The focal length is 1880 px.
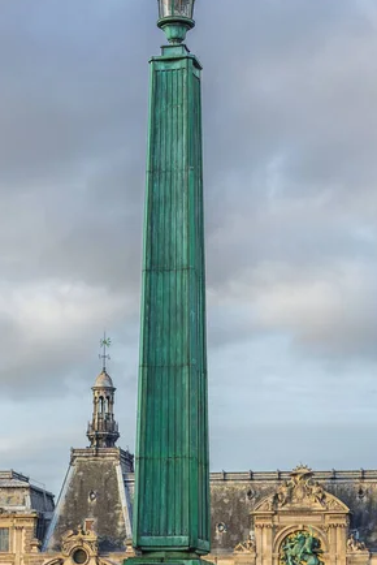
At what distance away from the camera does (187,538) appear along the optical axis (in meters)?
36.8

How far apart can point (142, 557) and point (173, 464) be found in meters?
1.93

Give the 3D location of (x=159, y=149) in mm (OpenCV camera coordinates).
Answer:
(-609, -2772, 39155)

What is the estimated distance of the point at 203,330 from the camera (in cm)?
3862

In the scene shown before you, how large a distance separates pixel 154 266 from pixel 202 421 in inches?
130

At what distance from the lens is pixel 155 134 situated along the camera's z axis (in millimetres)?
39276

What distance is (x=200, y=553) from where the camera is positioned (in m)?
37.6

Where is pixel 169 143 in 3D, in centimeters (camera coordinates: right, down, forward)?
(-39, -288, 3912)

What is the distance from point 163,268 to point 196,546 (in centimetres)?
565

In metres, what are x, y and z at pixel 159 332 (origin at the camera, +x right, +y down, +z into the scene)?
(-0.59, 1.01, 37.97)

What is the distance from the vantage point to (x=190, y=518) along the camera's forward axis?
1459 inches

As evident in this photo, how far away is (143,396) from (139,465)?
4.51 ft

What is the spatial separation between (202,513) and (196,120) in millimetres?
8192

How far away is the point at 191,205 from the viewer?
127 feet

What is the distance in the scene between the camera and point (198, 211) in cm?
3895

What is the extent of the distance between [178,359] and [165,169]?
4.05 metres

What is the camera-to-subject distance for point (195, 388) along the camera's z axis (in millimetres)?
37733

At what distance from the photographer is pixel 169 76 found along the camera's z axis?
39.5m
